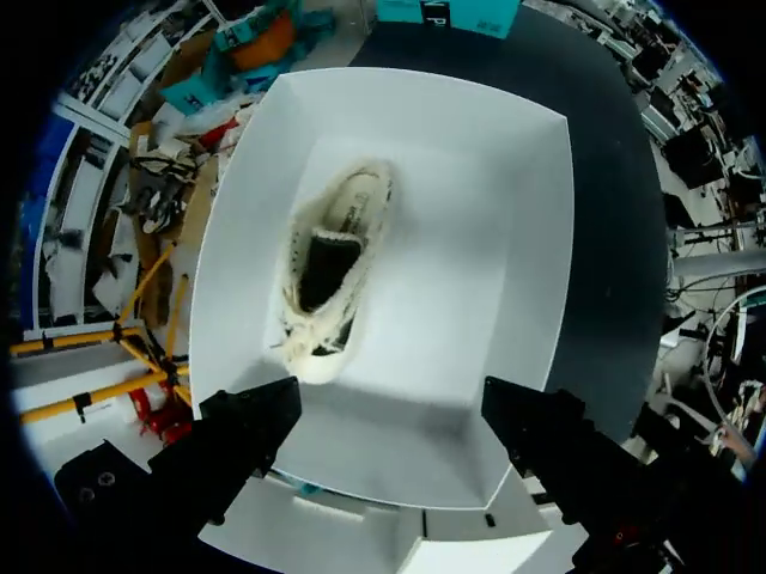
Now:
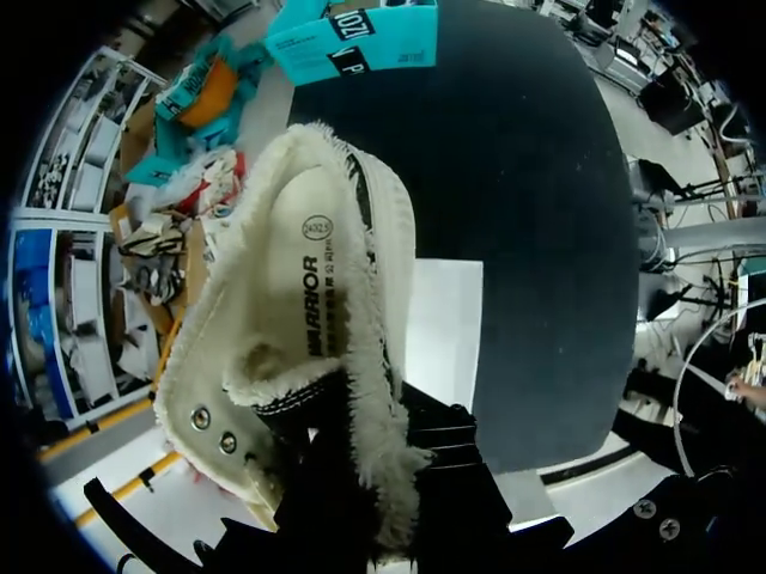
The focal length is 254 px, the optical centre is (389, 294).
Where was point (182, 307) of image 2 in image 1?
[172, 243]
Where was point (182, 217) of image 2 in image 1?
[201, 149]
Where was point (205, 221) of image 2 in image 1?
[222, 159]
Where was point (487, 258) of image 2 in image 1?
hidden
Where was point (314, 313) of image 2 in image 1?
moved
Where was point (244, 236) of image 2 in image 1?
moved
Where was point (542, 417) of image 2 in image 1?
[583, 376]
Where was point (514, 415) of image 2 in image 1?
[557, 364]
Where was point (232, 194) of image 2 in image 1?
hidden
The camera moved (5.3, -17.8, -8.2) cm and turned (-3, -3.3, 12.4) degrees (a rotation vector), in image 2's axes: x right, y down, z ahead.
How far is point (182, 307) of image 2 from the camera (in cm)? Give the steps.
Same point in image 1: (172, 243)
Lens distortion: too large to triangulate
Depth by eye ≈ 123.9 cm
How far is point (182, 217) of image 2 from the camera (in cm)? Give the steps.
Same point in image 1: (201, 149)
Lens distortion: too large to triangulate
Depth by eye ≈ 109.5 cm
